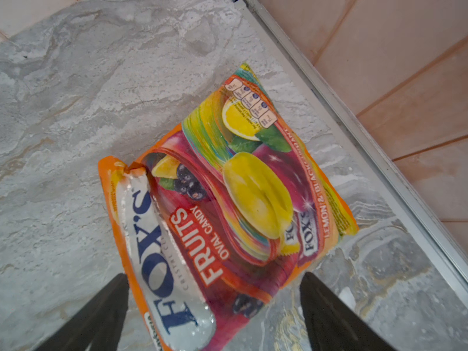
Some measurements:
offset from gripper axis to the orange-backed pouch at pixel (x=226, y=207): right 0.2 in / up 0.7 in
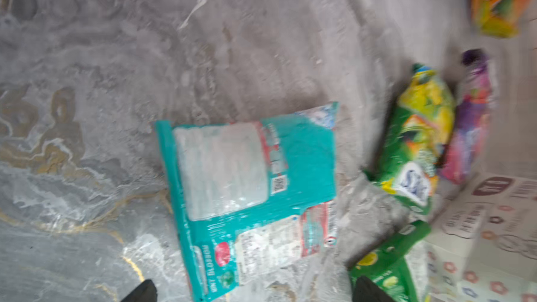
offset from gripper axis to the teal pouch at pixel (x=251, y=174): left 0.1 in / up 0.9 in
